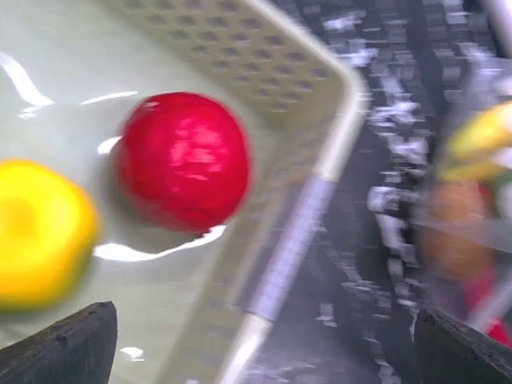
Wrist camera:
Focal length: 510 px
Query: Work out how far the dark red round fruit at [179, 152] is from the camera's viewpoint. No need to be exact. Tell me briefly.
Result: The depth is 24 centimetres.
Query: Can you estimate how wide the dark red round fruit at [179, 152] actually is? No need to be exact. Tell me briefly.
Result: I'd put it at 7 centimetres.
